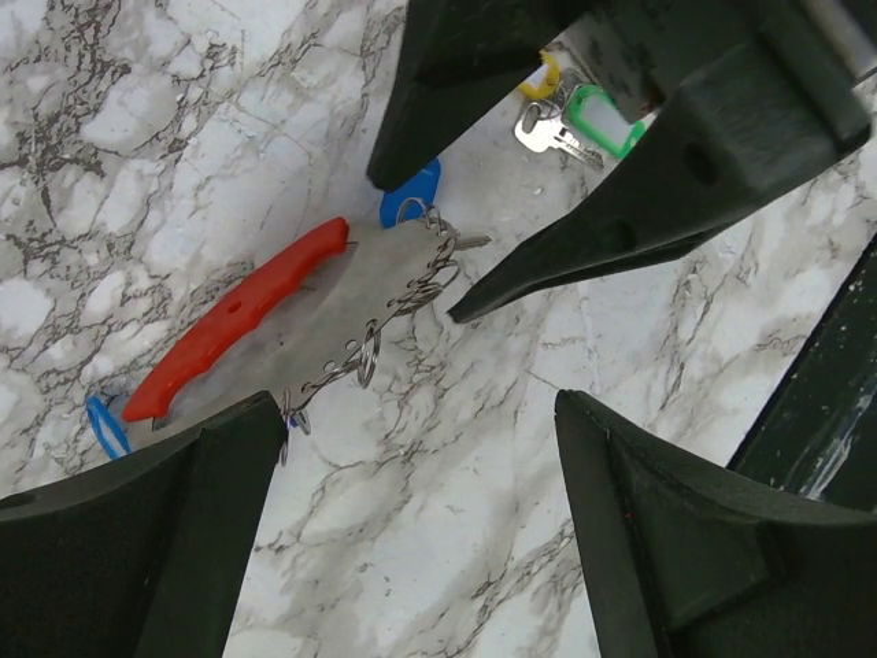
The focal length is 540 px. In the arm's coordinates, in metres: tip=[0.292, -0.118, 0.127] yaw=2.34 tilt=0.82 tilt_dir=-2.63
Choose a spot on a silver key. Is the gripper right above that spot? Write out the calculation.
Silver key: pixel (540, 133)
Spot straight below the gripper: (368, 359)
Offset right in the picture ≈ 0.087 m
Offset up in the picture ≈ 0.107 m
Picture right, in the arm's axes = (cos(yaw), sin(yaw)) = (cos(2.34), sin(2.34)) = (-0.696, 0.718)
Picture up, in the arm's axes = (-sin(yaw), cos(yaw)) = (-0.718, -0.696)
Move = offset right × picture right + offset up × picture up = 0.087 × (-0.696, 0.718) + 0.107 × (-0.718, -0.696) = (-0.137, -0.012) m
Target = tip + move = (0.292, -0.118) + (-0.137, -0.012) = (0.155, -0.130) m
Length of the move = √((-0.137)² + (-0.012)²) = 0.138 m
Lined up (within 0.02 m)? 0.138 ≥ 0.02, so no
